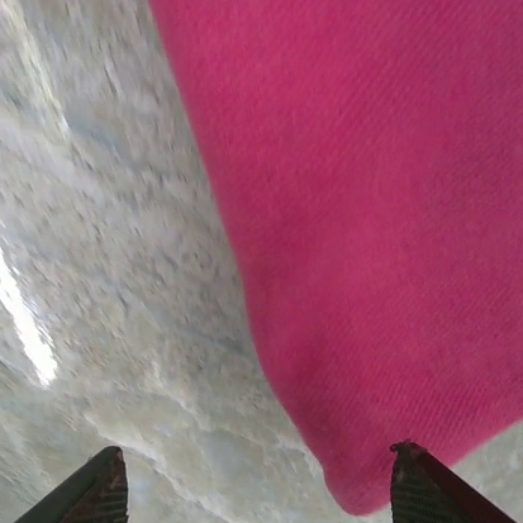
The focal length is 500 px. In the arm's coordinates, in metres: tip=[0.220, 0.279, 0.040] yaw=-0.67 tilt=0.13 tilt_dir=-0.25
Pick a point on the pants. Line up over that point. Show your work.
Pants: at (410, 213)
Going straight down, the gripper lands at: (243, 374)
Offset right in the picture ≈ 0.037 m
Offset up in the picture ≈ 0.042 m
Picture right, in the arm's axes = (cos(yaw), sin(yaw)) = (cos(-0.67), sin(-0.67)) = (0.784, -0.621)
Picture up, in the arm's axes = (-sin(yaw), cos(yaw)) = (0.621, 0.784)
Move = offset right × picture right + offset up × picture up = 0.037 × (0.784, -0.621) + 0.042 × (0.621, 0.784) = (0.055, 0.010) m
New position = tip + move = (0.220, 0.279) + (0.055, 0.010) = (0.275, 0.289) m
Length of the move = √(0.055² + 0.010²) = 0.056 m
Lined up before moving (within 0.02 m)? 0.056 ≥ 0.02, so no
